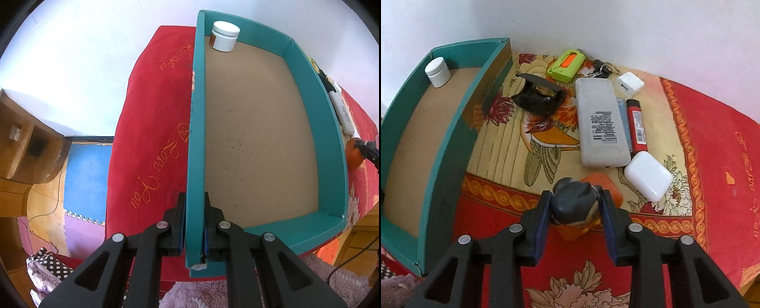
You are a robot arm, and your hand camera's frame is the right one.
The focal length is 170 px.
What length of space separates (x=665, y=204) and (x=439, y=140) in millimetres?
327

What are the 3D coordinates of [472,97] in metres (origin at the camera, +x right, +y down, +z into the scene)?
(-0.118, -0.067, 0.176)

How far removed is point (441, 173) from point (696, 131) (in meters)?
0.372

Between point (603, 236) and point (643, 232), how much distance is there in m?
0.117

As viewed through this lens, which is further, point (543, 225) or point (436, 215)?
point (436, 215)

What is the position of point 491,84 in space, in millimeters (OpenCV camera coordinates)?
(-114, -99, 216)

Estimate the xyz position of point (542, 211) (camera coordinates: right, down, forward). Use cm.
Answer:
(-1.6, 3.3, 9.5)

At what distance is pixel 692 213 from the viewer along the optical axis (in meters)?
0.187

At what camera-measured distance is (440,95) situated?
0.770 feet

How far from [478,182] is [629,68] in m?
0.314

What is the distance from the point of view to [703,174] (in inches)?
8.32

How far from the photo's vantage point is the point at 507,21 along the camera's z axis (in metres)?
0.218

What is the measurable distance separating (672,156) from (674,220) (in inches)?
3.61

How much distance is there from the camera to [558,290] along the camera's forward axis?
0.479 ft

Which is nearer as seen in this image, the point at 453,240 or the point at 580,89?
the point at 453,240

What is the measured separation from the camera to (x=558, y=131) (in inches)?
8.77

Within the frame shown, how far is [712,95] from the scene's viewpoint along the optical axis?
0.929ft

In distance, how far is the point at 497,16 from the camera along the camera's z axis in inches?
8.15

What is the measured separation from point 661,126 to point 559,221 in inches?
8.51

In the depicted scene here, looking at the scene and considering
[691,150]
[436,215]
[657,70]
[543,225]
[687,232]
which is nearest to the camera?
[543,225]

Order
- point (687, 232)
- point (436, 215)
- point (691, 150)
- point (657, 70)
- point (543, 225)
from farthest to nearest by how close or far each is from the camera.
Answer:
point (657, 70), point (691, 150), point (687, 232), point (436, 215), point (543, 225)

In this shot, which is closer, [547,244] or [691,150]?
[547,244]

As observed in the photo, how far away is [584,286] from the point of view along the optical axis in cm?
14.9
